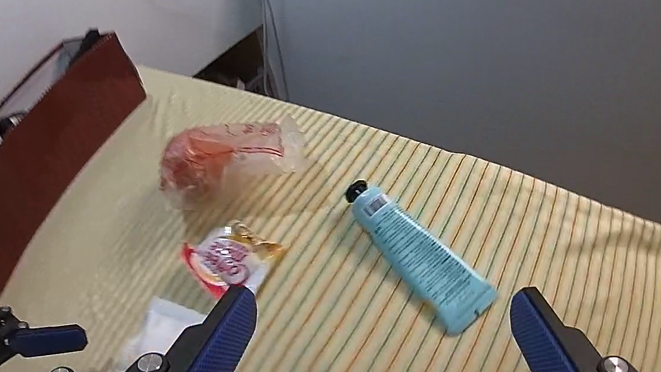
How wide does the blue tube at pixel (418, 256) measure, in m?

0.031

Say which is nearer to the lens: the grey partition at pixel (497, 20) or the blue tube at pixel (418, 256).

blue tube

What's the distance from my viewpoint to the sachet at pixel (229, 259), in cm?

20.6

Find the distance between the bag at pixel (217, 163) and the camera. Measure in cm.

21.9

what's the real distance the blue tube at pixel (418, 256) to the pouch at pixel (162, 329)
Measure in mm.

165

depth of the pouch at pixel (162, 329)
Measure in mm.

180

